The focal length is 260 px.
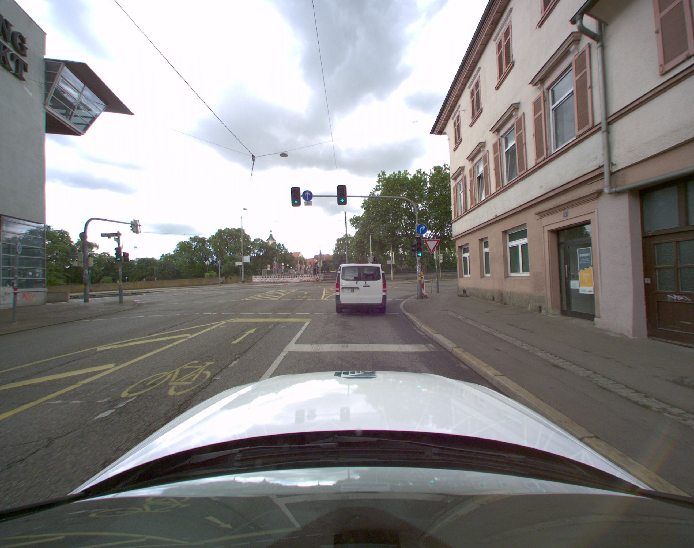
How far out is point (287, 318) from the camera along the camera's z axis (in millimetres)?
8504

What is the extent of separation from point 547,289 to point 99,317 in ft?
53.5

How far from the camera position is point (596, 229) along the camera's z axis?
6.14 m

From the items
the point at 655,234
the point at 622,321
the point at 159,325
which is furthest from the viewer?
the point at 159,325

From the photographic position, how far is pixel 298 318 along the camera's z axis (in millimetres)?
8458

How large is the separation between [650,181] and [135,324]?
13.2 m

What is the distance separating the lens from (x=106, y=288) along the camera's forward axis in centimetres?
3904

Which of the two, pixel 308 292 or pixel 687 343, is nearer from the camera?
pixel 687 343

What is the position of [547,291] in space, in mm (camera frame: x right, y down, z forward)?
(5926, 581, 7860)

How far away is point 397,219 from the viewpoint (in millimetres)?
41296

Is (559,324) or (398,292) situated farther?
(398,292)

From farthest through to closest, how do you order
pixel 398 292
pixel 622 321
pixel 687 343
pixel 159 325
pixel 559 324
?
pixel 398 292 → pixel 159 325 → pixel 559 324 → pixel 622 321 → pixel 687 343

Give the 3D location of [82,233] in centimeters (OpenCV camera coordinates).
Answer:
(-1809, -261, 1745)

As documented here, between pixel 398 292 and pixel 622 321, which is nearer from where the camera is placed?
pixel 622 321

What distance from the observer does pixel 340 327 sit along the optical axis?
28.4 feet

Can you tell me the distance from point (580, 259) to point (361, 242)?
1510 inches

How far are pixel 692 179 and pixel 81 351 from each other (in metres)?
11.8

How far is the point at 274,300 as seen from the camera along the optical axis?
44.7 ft

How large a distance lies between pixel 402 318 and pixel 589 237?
5243 millimetres

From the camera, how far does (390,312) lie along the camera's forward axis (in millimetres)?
9240

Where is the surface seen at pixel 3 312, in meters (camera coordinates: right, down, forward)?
(-15.82, 1.80, 11.79)

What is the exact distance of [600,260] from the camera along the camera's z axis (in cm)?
607

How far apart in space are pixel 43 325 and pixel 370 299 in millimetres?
11436
